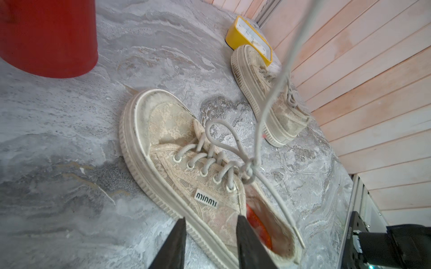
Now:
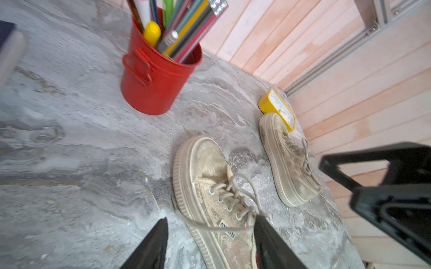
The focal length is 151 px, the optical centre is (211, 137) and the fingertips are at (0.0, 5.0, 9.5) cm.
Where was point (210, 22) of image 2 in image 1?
out of view
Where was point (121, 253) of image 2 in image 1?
out of view
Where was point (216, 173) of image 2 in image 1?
[181, 134]
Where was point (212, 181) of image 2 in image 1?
[175, 145]
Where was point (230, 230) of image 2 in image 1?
[210, 199]
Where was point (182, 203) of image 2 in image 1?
[144, 184]
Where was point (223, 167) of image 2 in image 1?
[189, 123]
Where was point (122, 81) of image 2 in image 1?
out of view
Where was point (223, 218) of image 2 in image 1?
[199, 187]
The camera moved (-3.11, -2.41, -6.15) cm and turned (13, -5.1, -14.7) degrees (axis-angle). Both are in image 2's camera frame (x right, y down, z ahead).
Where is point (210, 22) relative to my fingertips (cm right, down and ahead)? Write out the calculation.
Match in image 1: out of view, so can't triangulate
Estimated depth ~ 17.2 cm
Right of the camera ~ -0.2 cm
Down from the camera ~ -12.3 cm
Offset = (right, down, depth) - fingertips = (-0.2, -12.3, 17.2) - (0.0, 5.0, 9.5) = (-0.2, -17.3, 7.7) cm
Would closing now pinch that exact spot? no
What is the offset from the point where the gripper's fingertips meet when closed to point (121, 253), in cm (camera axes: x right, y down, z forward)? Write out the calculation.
Match in image 1: out of view, so can't triangulate
Estimated depth ~ 17.1 cm
Right of the camera ~ -10.2 cm
Down from the camera ~ 12.3 cm
Offset = (right, down, depth) - fingertips = (-10.2, 12.3, 17.1) - (0.0, 5.0, 9.5) = (-10.2, 7.3, 7.6) cm
Would closing now pinch that exact spot? no
